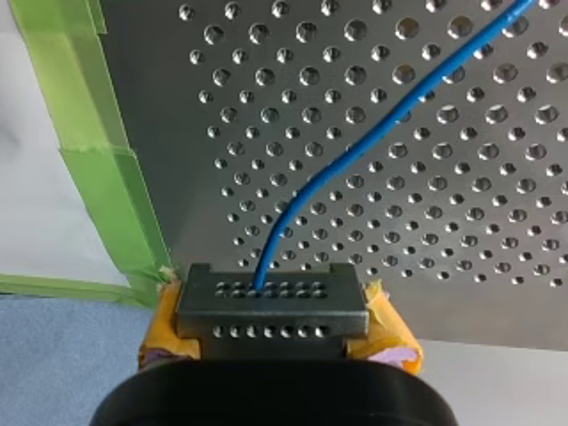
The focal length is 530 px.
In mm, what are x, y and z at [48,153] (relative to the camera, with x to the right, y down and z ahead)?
(-136, -34, 307)

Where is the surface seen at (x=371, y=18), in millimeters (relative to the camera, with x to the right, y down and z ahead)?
(36, -79, 222)

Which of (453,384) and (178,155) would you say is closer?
(178,155)

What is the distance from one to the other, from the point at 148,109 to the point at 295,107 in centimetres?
7.6

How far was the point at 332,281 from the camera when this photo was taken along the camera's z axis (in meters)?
0.110

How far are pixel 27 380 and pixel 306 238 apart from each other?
0.322 metres

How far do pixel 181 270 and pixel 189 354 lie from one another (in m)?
0.268

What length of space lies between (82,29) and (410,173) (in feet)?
0.564

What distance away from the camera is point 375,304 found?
0.358 ft

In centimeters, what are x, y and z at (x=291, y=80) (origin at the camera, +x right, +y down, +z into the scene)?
(0.4, -6.0, 24.7)

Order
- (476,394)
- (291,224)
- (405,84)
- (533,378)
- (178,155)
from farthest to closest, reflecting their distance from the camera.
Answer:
(476,394) → (533,378) → (291,224) → (178,155) → (405,84)

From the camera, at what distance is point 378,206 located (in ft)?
0.964

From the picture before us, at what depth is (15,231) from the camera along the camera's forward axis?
0.368 meters

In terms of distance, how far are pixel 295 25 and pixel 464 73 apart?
75mm

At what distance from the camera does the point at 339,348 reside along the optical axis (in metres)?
0.103

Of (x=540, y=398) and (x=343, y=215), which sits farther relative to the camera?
(x=540, y=398)

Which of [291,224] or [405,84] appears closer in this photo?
[405,84]

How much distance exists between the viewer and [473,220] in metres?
0.290

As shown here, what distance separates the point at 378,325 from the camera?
105 millimetres

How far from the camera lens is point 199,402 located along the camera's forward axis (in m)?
0.074

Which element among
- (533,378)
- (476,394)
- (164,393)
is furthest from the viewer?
(476,394)

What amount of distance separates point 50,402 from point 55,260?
185 mm

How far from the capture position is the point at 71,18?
243 mm
